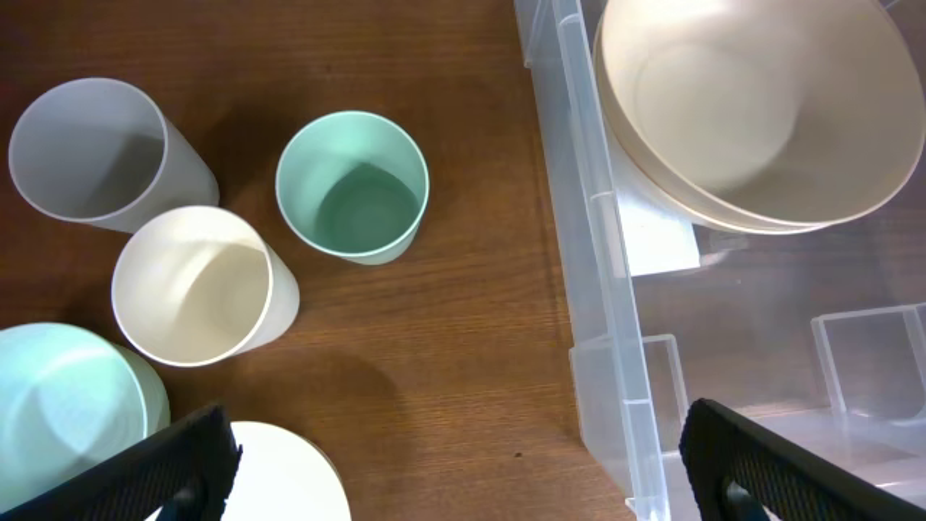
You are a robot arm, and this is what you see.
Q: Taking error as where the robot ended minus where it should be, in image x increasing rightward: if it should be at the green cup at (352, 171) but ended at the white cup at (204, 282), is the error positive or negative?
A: Negative
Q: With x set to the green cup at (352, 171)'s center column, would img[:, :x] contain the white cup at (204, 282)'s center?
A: Yes
